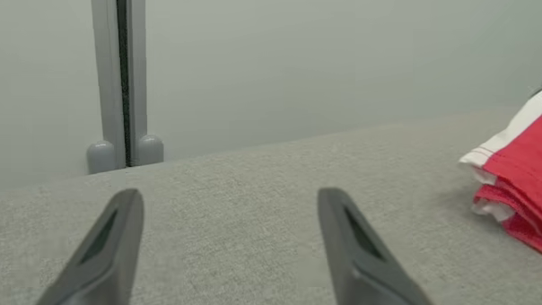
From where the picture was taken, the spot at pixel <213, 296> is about 19.6 centimetres away.
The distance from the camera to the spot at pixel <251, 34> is 65.4 centimetres.
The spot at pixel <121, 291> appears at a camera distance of 8.0 centimetres.
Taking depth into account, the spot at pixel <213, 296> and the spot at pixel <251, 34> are 51.6 centimetres apart.
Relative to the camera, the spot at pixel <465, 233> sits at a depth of 26.4 centimetres.
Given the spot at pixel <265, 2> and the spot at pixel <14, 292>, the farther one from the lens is the spot at pixel <265, 2>.
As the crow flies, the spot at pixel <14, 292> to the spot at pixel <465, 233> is 24.2 centimetres.
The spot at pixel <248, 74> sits 68.3 centimetres from the camera.
